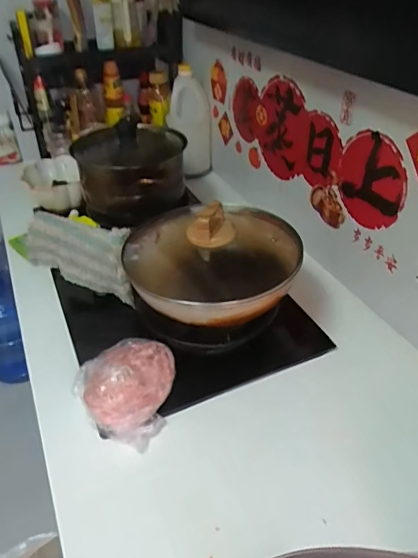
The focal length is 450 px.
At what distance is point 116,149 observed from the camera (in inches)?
41.37

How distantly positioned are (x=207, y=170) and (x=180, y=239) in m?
0.640

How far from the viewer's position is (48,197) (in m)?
1.084

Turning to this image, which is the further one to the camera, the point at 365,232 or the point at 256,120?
the point at 256,120

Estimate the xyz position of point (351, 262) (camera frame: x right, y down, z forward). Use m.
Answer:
(0.273, -0.031, 0.859)

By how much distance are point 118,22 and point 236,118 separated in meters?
0.461

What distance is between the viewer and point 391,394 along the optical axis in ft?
2.300

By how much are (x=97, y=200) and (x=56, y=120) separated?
0.503 meters

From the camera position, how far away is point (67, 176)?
4.104 ft

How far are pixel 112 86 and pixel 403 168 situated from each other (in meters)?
1.003

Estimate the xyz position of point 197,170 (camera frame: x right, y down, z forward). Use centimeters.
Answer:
(-3.4, -32.0, 131.8)

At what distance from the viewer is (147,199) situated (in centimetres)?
101.1

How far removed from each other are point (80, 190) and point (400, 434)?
830 millimetres

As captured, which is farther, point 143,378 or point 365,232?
point 365,232

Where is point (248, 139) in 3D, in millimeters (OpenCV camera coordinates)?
(98, -344, 1106)

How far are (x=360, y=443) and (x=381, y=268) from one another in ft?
0.980

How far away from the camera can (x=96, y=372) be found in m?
0.636

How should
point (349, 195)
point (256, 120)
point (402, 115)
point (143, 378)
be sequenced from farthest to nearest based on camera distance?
1. point (256, 120)
2. point (349, 195)
3. point (402, 115)
4. point (143, 378)

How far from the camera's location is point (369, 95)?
0.734 m

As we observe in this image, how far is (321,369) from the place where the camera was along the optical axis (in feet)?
2.443

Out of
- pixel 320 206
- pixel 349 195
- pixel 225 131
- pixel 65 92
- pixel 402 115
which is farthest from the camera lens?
pixel 65 92

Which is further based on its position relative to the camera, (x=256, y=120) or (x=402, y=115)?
(x=256, y=120)

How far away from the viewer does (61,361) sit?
1192 mm
